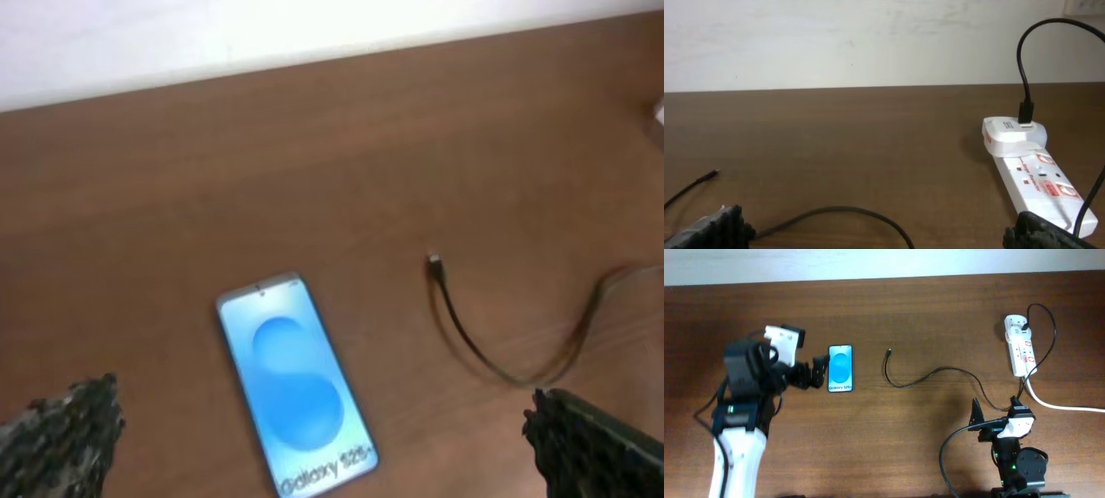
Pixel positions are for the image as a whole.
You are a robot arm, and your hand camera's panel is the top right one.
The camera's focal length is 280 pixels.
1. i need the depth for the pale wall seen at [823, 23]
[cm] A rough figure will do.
56 cm
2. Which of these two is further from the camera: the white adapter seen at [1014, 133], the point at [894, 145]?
the point at [894, 145]
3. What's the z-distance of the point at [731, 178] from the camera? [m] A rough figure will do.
0.38 m
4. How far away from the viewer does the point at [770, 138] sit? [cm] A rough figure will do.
46 cm
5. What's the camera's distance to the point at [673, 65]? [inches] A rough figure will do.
24 in
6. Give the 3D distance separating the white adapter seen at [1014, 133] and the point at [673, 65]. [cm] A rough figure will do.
70 cm
